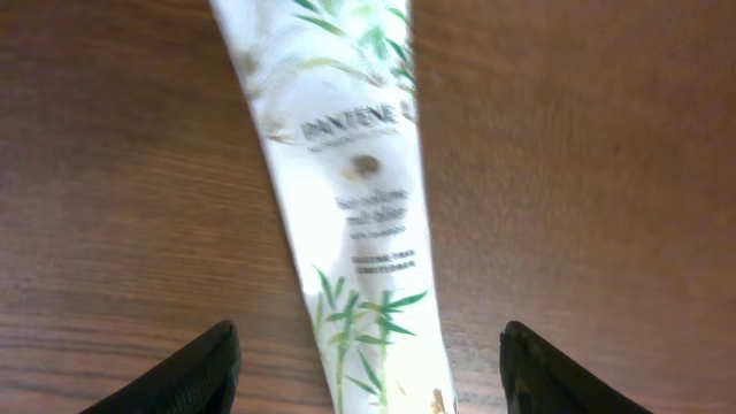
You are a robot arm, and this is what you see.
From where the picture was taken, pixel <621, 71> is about 182 mm away.
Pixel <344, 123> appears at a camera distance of 143 mm.
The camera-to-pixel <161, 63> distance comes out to 145 mm.
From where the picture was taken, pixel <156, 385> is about 63 mm away.
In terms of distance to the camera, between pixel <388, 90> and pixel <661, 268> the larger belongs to pixel <661, 268>.
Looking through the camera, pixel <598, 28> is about 177 mm away.
